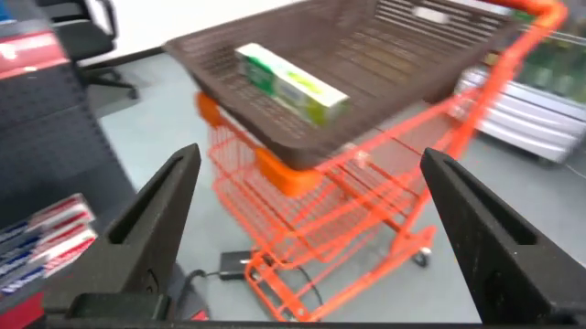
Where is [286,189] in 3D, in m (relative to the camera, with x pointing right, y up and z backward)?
(-0.007, -0.033, -0.383)

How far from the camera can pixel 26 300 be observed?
585 millimetres

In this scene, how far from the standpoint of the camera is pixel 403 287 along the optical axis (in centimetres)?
107.5

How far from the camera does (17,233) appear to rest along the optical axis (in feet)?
2.061

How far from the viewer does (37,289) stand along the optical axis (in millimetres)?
594

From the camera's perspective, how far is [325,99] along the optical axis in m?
0.411

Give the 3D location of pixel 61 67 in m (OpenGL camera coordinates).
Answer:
(-0.316, 0.133, -0.408)

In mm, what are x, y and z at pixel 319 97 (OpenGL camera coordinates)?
(38, 92, -412)

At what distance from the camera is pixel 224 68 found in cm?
54.0

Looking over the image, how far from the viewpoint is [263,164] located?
1.318 ft

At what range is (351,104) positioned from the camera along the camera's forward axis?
45.8cm

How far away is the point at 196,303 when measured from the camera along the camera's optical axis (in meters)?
0.924
